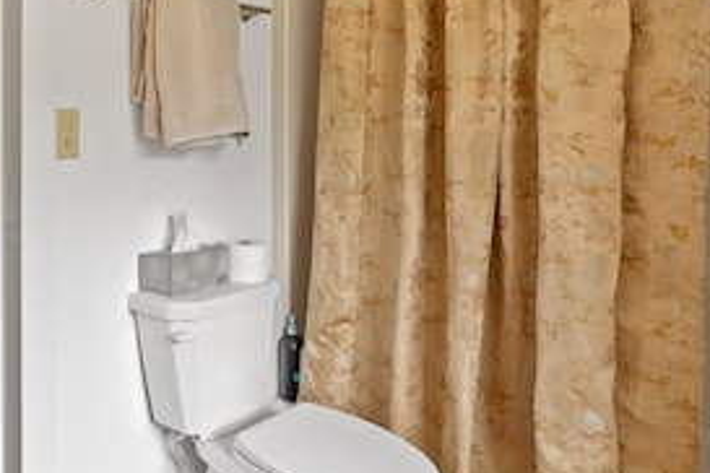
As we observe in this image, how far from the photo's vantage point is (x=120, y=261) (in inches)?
66.8

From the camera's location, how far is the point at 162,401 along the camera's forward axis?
5.88ft

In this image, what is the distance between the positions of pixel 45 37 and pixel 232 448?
3.65ft

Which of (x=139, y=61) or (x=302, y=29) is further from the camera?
(x=302, y=29)

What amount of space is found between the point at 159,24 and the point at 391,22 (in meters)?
0.70

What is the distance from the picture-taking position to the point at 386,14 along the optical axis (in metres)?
1.97

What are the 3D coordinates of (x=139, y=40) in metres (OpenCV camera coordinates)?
(-0.56, -0.51, 1.62)

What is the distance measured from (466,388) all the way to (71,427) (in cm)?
99

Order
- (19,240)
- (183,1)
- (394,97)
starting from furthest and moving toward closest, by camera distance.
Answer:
(394,97) > (183,1) > (19,240)

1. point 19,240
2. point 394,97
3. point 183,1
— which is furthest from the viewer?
point 394,97

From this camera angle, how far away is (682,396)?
179cm

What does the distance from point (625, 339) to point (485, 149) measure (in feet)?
1.71

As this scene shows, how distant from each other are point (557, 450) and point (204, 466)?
909 mm

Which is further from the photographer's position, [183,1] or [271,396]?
[271,396]

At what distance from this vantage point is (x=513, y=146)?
1866 millimetres

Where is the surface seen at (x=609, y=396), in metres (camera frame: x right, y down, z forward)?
(0.52, 0.33, 1.77)

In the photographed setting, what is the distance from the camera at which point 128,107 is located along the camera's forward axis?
164 cm

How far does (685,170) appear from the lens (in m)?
1.72

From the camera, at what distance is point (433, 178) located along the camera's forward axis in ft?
6.62

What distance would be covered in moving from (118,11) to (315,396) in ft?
4.14

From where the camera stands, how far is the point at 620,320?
183 cm

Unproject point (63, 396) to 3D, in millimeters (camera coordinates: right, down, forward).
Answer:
(-711, 392, 1588)
